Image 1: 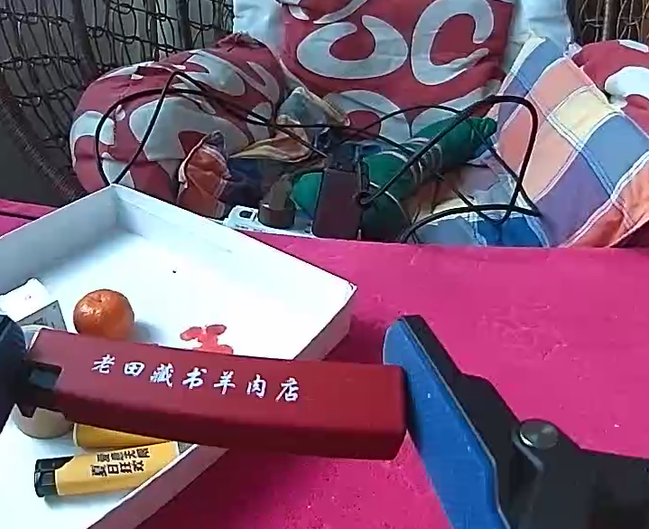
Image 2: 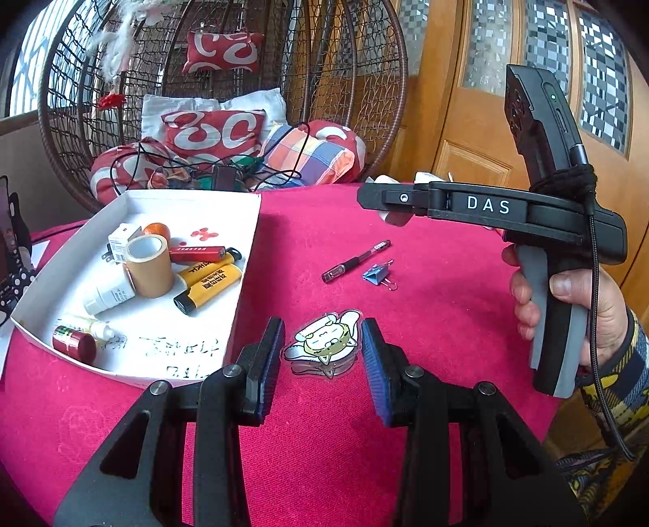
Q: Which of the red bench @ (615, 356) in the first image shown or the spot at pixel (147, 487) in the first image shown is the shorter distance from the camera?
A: The spot at pixel (147, 487) in the first image shown, by the look of it.
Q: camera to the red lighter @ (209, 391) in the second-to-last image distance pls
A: It's roughly 4.2 inches from the lens.
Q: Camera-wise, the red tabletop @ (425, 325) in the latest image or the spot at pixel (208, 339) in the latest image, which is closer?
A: That would be the spot at pixel (208, 339) in the latest image.
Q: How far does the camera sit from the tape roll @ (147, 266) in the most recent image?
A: Somewhere near 7.6 inches.
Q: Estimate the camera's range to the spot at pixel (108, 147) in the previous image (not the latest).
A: I'd estimate 19.6 inches.
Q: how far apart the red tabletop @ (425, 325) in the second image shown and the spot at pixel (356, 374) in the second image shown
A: Just about 4.2 inches.
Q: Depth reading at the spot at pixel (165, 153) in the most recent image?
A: It's roughly 22.6 inches from the lens.
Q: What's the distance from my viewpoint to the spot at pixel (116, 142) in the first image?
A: 19.6 inches or so.
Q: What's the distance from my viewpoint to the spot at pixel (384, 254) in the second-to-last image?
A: Approximately 17.8 inches.
